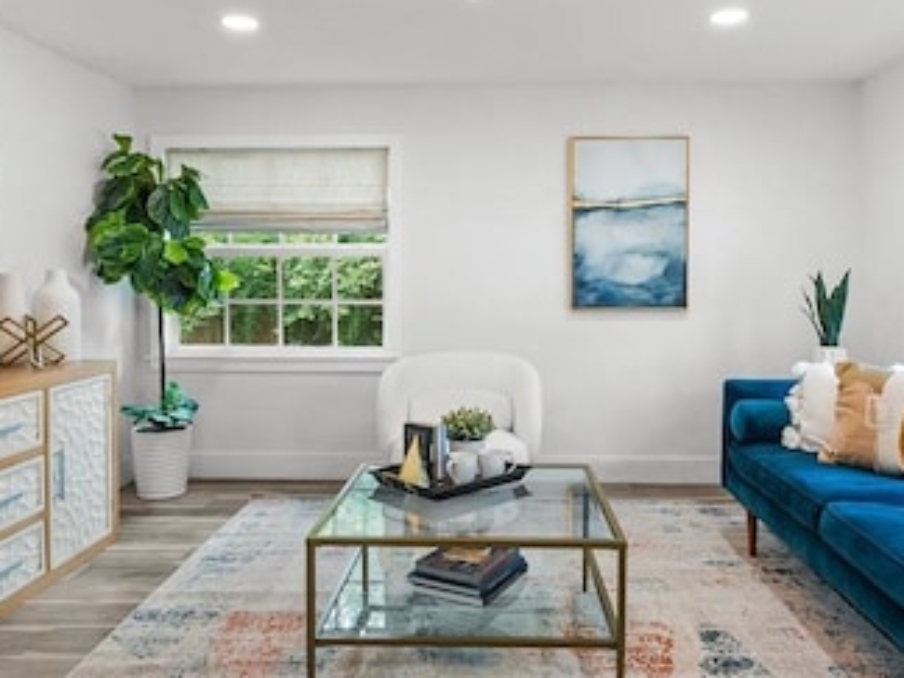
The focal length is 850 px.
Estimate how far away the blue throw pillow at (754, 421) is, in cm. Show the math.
Endpoints: (728, 421), (789, 421)
Real size ≈ 27.3 cm
Apparent size = 789 - 728 = 61 px
Depth = focal length × real size / apparent size = 850 × 27.3 / 61 = 380.4 cm
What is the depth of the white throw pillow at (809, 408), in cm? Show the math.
Endpoints: (815, 361), (805, 452)
Real size ≈ 38.4 cm
Apparent size = √((815 - 805)² + (452 - 361)²) = 92 px
Depth = focal length × real size / apparent size = 850 × 38.4 / 92 = 354.8 cm
